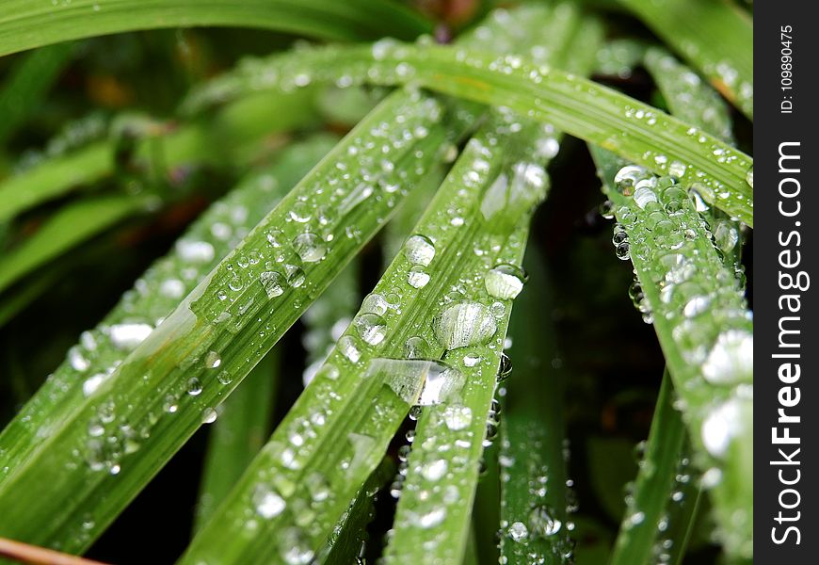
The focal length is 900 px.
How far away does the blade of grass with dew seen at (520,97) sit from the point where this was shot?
9.3 cm

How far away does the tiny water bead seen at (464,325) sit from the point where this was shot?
7.8 cm

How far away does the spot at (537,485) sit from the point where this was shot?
8.8 cm

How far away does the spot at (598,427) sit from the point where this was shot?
12.2 cm

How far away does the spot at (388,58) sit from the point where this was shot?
10.5 cm

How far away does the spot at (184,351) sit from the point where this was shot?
7.5 cm

